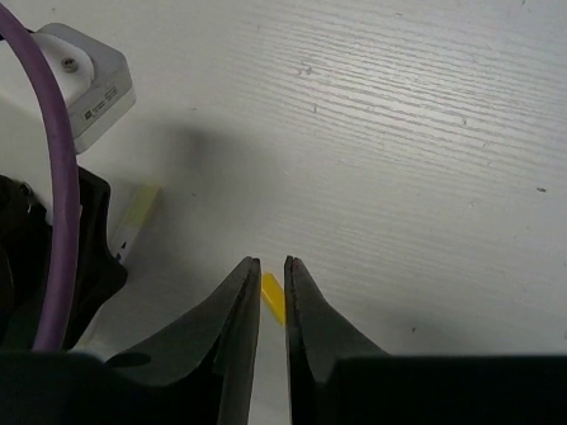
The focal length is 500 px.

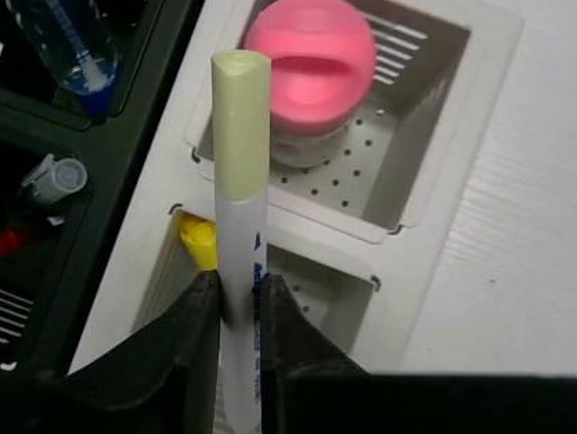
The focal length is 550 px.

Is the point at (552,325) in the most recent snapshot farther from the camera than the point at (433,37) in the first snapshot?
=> Yep
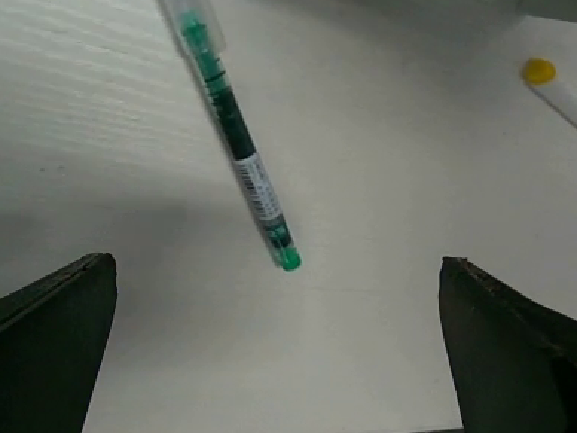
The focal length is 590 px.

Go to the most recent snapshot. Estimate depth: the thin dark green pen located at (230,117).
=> 21.4 centimeters
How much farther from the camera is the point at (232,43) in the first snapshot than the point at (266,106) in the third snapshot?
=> 7.2 centimeters
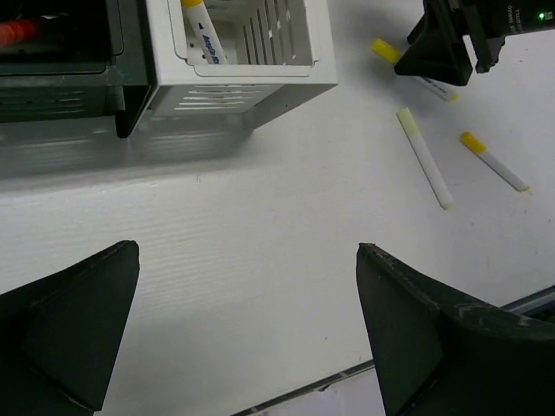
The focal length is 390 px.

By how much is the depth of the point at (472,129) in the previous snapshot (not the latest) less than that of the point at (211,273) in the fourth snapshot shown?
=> 5.2 centimeters
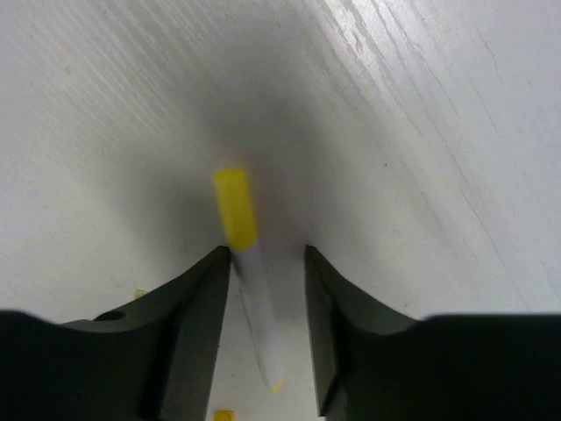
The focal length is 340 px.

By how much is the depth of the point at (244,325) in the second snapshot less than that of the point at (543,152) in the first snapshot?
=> 9.3 centimeters
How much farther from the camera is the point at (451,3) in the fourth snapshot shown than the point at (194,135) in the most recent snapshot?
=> 18.5 centimeters
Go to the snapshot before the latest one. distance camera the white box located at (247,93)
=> 26.3 centimeters
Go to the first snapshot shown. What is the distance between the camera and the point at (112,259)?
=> 29.0 centimeters
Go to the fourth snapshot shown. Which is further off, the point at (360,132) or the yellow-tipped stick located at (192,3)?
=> The point at (360,132)
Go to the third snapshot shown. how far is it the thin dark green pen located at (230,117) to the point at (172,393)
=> 13.0 centimeters
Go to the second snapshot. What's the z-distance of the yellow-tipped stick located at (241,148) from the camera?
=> 12.2 centimeters
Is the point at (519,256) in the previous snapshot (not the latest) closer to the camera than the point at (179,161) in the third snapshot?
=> Nope
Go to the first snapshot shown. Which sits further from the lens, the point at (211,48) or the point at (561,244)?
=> The point at (211,48)
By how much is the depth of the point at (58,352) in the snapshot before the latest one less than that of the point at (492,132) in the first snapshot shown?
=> 16.4 centimeters
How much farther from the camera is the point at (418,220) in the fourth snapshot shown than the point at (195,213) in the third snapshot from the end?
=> 19.9 centimeters
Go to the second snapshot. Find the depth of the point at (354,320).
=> 20.0 centimeters
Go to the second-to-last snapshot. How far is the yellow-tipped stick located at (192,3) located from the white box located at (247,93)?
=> 6.3 centimeters
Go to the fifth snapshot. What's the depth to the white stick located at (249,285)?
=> 15.7 centimeters
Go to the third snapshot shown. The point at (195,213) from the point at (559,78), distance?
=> 18.9 centimeters
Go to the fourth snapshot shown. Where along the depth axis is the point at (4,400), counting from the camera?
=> 7.1 centimeters
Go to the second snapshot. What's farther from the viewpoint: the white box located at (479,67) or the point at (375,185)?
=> The point at (375,185)
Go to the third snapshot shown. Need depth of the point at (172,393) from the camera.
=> 26.4 centimeters
